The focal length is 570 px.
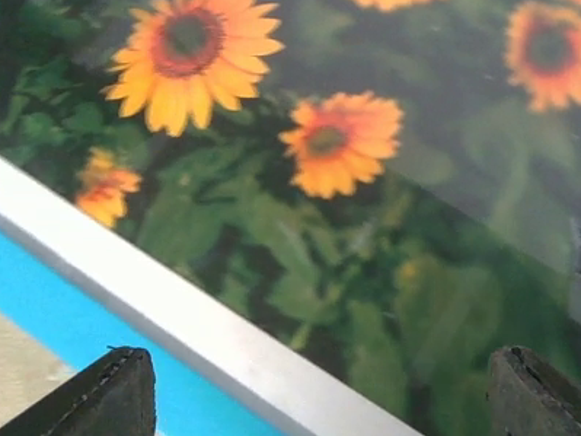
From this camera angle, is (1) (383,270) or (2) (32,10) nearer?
(1) (383,270)

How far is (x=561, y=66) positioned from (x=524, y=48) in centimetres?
1.4

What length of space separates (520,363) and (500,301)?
0.304 ft

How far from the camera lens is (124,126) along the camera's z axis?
21.3cm

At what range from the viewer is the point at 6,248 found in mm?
203

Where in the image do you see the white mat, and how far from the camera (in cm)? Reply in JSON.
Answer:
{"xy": [141, 282], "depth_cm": 19.3}

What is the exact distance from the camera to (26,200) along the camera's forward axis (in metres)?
0.208

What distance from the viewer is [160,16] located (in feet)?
0.748

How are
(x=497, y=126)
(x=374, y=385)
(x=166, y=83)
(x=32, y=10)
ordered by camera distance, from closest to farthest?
1. (x=374, y=385)
2. (x=497, y=126)
3. (x=166, y=83)
4. (x=32, y=10)

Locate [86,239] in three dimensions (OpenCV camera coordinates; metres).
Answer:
(-0.070, 0.007, 0.200)

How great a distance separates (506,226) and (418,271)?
0.033 metres

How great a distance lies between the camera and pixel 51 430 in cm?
7.0

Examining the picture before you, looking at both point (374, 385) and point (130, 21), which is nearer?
point (374, 385)

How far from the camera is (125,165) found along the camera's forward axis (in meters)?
0.208

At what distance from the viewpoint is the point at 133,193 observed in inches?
8.02

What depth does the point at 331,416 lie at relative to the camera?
172 mm

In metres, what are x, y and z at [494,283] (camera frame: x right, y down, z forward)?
(0.064, 0.021, 0.178)

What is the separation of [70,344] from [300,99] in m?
0.114
